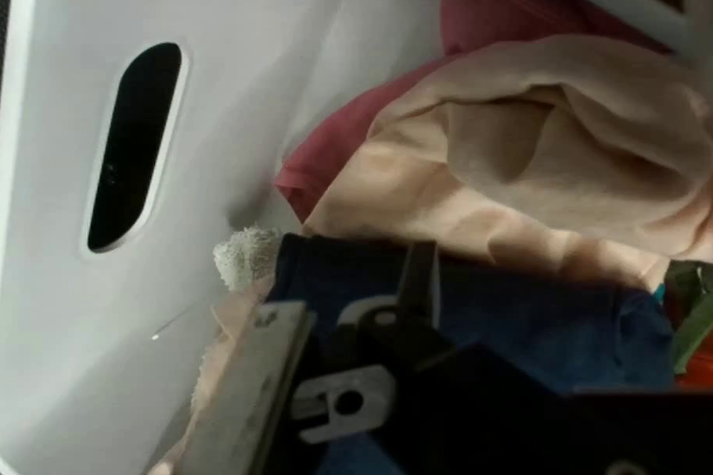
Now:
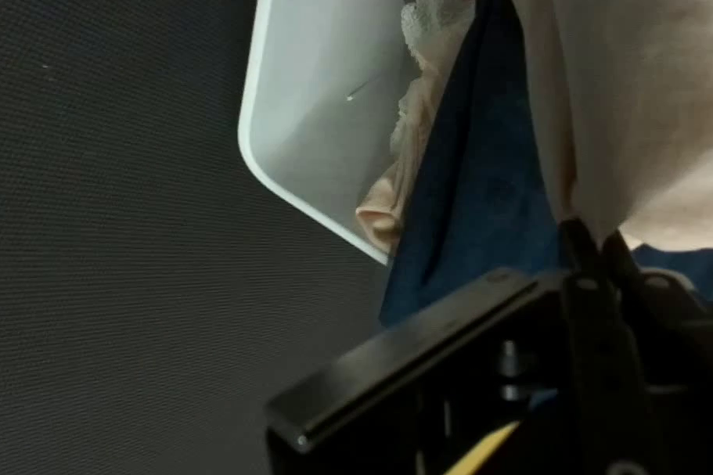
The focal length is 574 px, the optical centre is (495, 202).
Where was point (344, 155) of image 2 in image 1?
[138, 412]
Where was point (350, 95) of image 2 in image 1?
[155, 334]
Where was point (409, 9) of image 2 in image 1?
[221, 248]
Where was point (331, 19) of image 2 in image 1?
[117, 271]
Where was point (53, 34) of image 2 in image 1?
out of view
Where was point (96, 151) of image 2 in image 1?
out of view
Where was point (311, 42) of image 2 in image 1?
[85, 302]
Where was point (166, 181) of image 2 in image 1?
out of view
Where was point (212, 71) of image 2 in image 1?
out of view
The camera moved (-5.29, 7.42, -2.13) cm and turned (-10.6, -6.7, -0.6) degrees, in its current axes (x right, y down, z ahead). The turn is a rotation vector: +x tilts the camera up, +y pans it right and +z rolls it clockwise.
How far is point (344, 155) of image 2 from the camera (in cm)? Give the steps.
Match in image 1: (138, 412)
Lens distortion: small
Without the rotation = (138, 412) rotated by (10.6, 6.7, 0.6) degrees = (237, 286)
Disparity in y = 286 − 155 = 131 px
Pixels from centre = 286 − 202 = 84 px
Depth = (focal length × move down − pixels from centre × move ahead) ÷ disparity = (574 × 7.42 − 84 × (-2.13)) ÷ 131 = (4259.08 − (-178.92)) ÷ 131 = 4438 ÷ 131 = 33.9 cm
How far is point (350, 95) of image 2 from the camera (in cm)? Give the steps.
Match in image 1: (155, 334)
Lens distortion: small
Without the rotation = (155, 334) rotated by (10.6, 6.7, 0.6) degrees = (246, 218)
Disparity in y = 218 − 95 = 123 px
Pixels from centre = 218 − 202 = 16 px
Depth = (focal length × move down − pixels from centre × move ahead) ÷ disparity = (574 × 7.42 − 16 × (-2.13)) ÷ 123 = (4259.08 − (-34.08)) ÷ 123 = 4293.16 ÷ 123 = 34.9 cm
